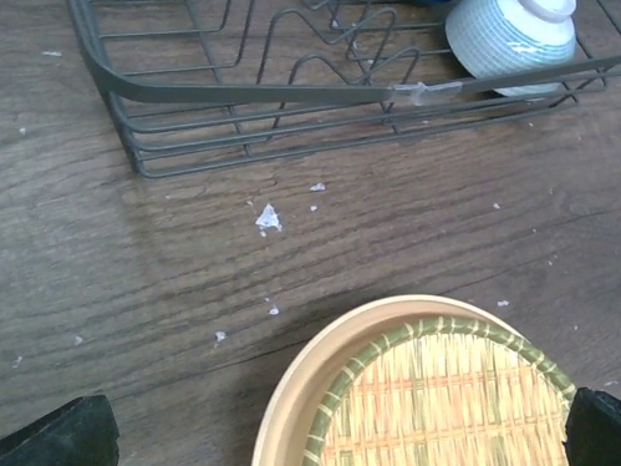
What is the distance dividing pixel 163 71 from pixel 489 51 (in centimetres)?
23.9

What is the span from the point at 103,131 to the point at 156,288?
10.3cm

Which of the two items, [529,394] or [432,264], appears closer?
[529,394]

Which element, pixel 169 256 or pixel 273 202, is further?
pixel 273 202

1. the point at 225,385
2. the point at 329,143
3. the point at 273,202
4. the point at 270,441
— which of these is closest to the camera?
the point at 270,441

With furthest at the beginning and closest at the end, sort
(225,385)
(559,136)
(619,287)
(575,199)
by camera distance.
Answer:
(559,136), (575,199), (619,287), (225,385)

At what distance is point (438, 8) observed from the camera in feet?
1.465

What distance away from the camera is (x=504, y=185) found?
37.4cm

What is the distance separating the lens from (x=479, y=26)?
14.56 inches

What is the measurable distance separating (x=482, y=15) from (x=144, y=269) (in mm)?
307

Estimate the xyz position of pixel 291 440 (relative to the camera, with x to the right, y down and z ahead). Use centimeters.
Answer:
(-0.9, 9.7, 22.5)

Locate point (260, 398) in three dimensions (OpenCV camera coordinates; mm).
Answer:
(-26, 86, 254)

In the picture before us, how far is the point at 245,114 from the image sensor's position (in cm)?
32.8

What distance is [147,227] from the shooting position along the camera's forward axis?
27.7 centimetres

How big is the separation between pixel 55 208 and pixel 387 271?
0.194m

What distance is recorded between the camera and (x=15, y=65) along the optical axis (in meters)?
0.298

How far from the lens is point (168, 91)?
0.187 m

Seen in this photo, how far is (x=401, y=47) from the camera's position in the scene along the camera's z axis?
409 millimetres

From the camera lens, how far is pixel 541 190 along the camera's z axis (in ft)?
1.259

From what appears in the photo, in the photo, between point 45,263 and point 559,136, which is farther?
point 559,136

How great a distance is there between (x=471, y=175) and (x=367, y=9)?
0.161 m

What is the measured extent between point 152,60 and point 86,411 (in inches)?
11.39

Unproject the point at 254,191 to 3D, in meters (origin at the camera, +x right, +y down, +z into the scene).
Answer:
(-0.034, -0.026, 0.307)
